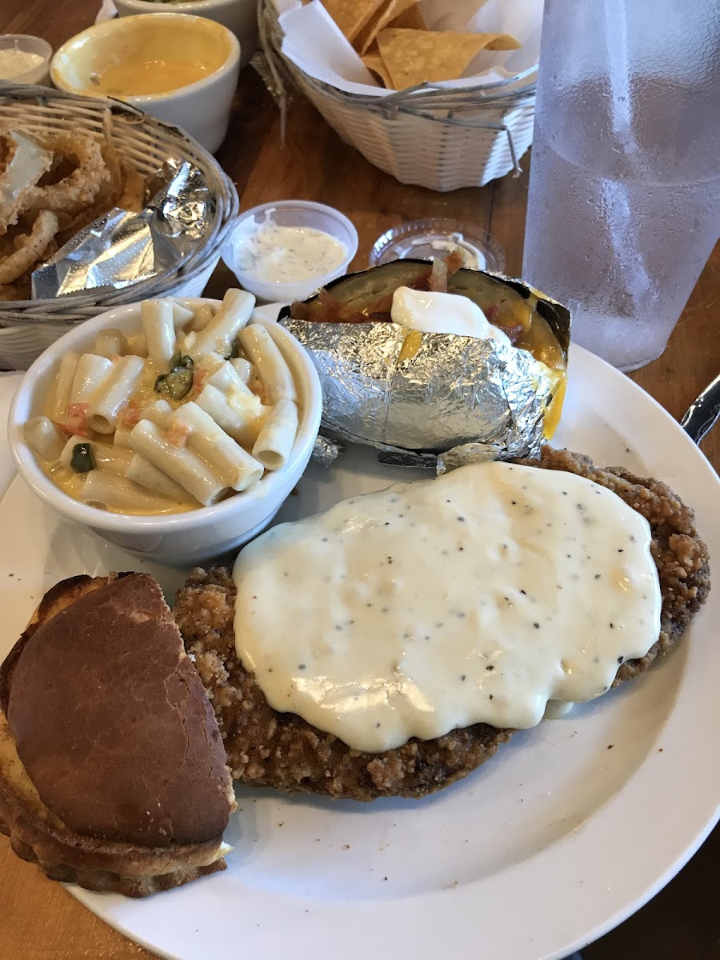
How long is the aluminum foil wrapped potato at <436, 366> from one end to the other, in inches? 4 inches
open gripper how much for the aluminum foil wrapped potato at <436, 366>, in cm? 7 centimeters
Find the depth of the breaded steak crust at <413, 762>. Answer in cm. 31 centimeters
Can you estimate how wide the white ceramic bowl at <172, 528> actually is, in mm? 103 millimeters
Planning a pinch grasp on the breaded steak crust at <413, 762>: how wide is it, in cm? 10 centimeters
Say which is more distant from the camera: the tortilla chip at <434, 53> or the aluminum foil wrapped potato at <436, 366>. the tortilla chip
